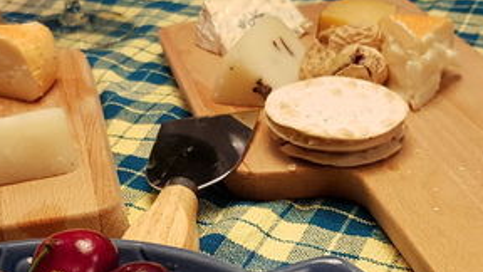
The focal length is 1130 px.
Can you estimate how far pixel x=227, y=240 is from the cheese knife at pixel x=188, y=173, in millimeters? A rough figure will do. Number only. 32
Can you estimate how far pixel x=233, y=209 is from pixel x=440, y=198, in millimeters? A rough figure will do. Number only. 79
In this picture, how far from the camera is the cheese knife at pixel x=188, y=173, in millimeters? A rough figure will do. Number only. 435
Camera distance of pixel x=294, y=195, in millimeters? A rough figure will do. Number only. 450
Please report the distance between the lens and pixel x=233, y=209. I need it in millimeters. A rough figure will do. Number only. 444
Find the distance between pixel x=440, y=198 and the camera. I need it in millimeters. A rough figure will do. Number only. 419
